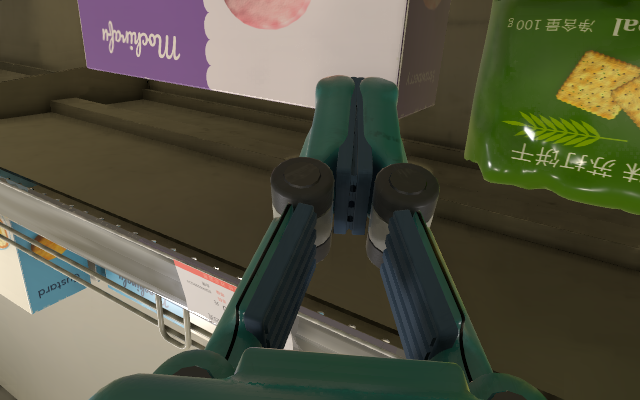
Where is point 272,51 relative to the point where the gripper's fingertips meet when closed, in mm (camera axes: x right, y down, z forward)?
(-35, -56, 91)

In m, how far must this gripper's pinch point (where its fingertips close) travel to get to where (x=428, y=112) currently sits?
0.42

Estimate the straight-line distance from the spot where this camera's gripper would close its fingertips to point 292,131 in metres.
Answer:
0.50

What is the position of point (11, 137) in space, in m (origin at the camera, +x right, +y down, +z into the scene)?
(-0.364, -0.074, 0.521)

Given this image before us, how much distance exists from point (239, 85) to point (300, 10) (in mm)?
56

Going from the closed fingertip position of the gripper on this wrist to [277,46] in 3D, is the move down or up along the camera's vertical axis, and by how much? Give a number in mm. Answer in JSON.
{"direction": "up", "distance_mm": 58}

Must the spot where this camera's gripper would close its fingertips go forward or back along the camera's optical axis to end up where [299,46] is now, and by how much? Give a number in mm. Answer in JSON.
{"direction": "forward", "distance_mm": 82}

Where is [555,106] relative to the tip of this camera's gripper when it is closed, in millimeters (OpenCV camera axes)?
(63, -9, 3)

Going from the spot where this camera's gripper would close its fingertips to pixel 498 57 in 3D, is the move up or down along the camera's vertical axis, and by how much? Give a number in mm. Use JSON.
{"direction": "up", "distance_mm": 27}

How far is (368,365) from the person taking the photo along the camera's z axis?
0.06 metres

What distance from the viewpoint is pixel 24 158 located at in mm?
455

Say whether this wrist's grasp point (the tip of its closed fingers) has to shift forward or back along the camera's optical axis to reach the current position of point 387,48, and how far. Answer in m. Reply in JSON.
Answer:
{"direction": "forward", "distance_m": 0.059}

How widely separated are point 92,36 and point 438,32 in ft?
0.75

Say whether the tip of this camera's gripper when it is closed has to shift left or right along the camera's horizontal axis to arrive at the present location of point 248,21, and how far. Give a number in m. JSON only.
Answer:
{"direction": "left", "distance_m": 0.047}

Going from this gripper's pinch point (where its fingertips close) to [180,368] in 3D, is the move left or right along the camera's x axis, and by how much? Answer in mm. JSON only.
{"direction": "left", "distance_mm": 32}

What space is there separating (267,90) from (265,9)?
0.130 ft

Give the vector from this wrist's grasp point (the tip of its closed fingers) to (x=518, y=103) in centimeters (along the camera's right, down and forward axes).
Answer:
(5.4, -1.1, 0.9)

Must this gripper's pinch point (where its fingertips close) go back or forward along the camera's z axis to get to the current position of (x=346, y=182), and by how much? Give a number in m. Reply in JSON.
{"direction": "back", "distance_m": 0.027}

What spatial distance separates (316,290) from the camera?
266 mm

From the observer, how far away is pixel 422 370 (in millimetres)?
62
